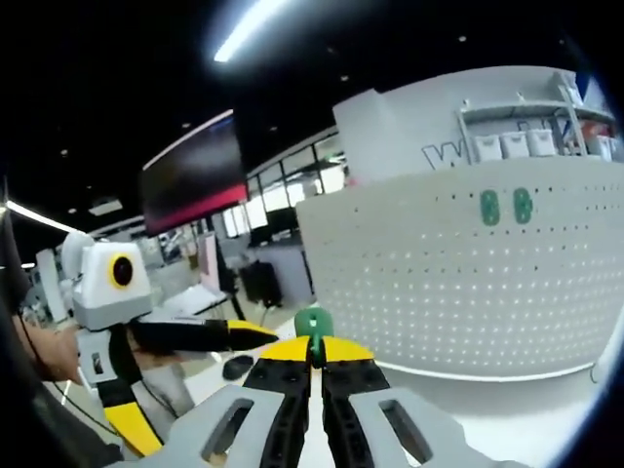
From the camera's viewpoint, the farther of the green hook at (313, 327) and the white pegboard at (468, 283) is the white pegboard.
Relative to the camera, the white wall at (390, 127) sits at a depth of 7.6 feet.
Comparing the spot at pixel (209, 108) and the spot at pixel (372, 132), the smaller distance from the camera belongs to the spot at pixel (209, 108).
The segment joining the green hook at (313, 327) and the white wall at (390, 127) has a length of 9.5 feet.
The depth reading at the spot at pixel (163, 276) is 11.7 feet.
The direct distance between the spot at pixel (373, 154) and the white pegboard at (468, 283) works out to 8.8 feet.
